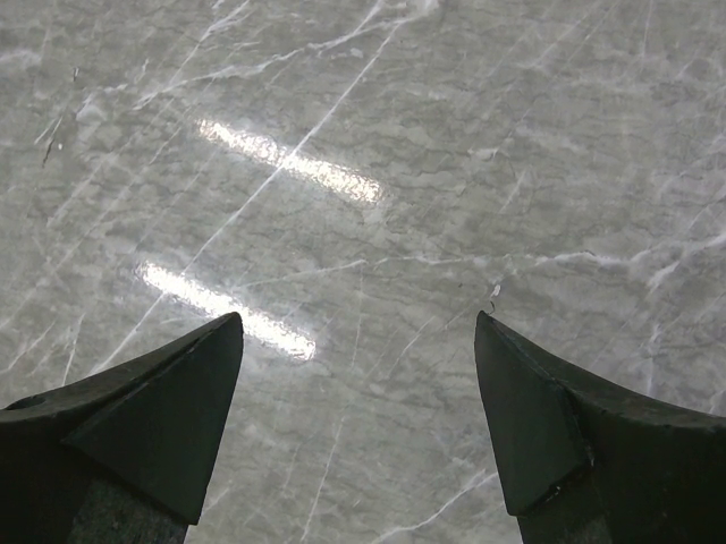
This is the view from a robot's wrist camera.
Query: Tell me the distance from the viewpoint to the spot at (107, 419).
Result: 75 mm
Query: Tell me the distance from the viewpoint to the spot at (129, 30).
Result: 318 mm
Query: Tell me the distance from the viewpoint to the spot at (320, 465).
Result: 289 mm
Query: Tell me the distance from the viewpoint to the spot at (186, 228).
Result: 308 mm
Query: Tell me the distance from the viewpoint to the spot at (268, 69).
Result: 298 mm
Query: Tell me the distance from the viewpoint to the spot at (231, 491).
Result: 300 mm
